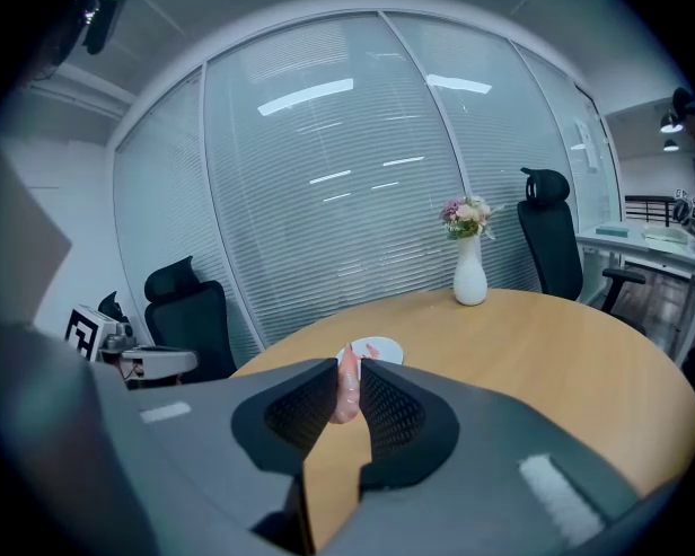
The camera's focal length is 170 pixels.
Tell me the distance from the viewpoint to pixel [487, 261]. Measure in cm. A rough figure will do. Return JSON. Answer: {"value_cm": 63}
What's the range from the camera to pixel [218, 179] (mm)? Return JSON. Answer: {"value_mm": 606}
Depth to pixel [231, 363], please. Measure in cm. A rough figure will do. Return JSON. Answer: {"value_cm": 62}
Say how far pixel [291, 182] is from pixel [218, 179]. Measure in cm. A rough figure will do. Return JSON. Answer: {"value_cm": 37}
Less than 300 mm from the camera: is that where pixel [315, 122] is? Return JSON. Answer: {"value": false}
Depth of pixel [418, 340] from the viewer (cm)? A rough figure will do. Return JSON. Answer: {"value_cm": 37}
